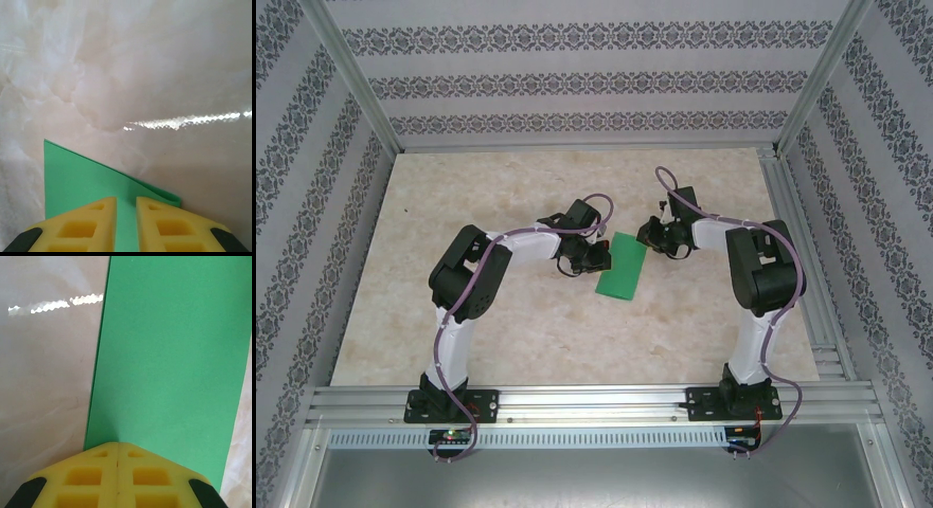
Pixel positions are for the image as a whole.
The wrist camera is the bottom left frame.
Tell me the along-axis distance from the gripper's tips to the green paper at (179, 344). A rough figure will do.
1 in along the approach axis.
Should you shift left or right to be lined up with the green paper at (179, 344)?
right
